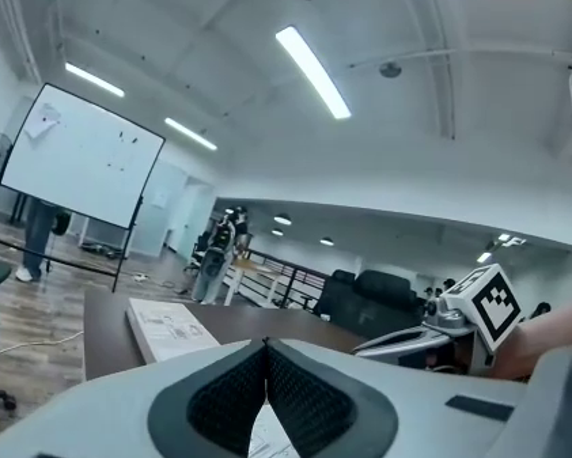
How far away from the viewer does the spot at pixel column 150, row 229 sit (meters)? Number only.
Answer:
4.22
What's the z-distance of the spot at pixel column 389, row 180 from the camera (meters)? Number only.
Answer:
2.95
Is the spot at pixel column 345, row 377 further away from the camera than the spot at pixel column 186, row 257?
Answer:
No
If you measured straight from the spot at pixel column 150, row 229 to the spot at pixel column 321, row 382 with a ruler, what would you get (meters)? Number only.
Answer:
5.25
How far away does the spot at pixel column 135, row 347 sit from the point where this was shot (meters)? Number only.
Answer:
0.32
